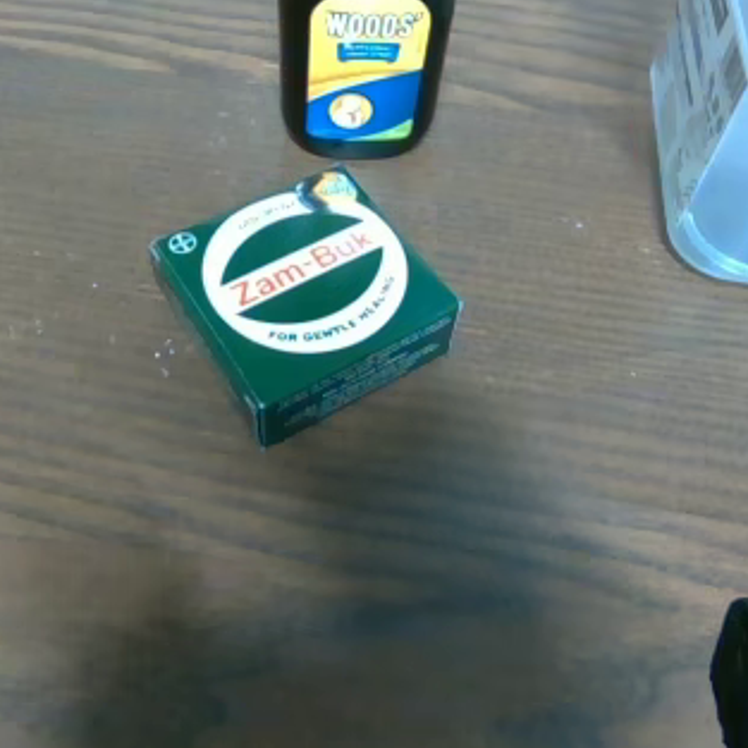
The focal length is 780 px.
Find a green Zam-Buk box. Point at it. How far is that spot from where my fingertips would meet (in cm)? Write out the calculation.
Where the fingertips would meet: pixel (320, 643), depth ≈ 9.5 cm
Green Zam-Buk box: pixel (319, 307), depth ≈ 20.9 cm
Forward = object depth - fingertip depth = 20.9 - 9.5 = 11.4 cm
Right of the fingertips ≈ -0.1 cm
Down from the fingertips ≈ -5.0 cm
Total distance = sqrt(forward^2 + right^2 + down^2) = sqrt(11.4^2 + (-0.1)^2 + (-5.0)^2) = 12.4 cm
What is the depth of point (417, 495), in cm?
20.9
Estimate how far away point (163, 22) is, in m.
0.308
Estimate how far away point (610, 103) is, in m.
0.292
